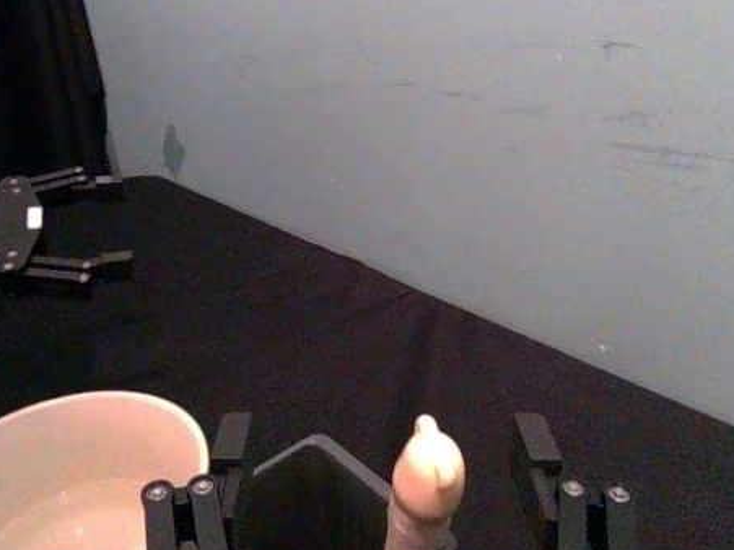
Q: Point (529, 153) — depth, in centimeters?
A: 44.8 centimetres
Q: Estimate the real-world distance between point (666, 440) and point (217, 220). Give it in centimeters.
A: 52.4 centimetres
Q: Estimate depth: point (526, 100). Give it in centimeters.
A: 43.4 centimetres
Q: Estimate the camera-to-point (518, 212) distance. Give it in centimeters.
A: 47.3 centimetres
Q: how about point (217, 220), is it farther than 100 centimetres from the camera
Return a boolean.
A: False
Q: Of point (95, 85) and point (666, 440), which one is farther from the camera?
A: Point (95, 85)
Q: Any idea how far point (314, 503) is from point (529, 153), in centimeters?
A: 30.7 centimetres
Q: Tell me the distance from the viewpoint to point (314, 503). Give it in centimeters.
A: 22.4 centimetres
